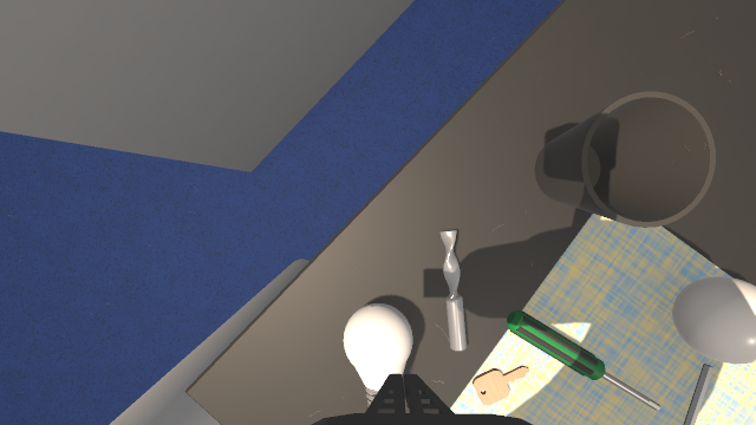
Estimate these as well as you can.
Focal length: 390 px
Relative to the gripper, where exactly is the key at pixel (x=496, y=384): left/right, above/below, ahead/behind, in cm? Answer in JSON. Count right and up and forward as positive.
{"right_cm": 7.8, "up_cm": -6.4, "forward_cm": 13.3}
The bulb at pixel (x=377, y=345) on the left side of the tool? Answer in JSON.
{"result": true}
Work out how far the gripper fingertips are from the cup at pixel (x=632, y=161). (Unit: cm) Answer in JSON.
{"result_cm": 20.8}
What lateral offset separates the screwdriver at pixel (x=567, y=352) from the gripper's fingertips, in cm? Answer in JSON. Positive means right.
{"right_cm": 12.4}
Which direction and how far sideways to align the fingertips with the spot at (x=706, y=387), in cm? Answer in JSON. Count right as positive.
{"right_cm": 23.5}
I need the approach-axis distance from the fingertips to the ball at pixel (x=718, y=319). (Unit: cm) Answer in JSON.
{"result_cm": 8.9}
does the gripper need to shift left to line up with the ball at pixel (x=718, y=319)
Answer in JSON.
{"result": false}
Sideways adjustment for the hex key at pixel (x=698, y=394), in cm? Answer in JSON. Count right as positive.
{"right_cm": 23.0}
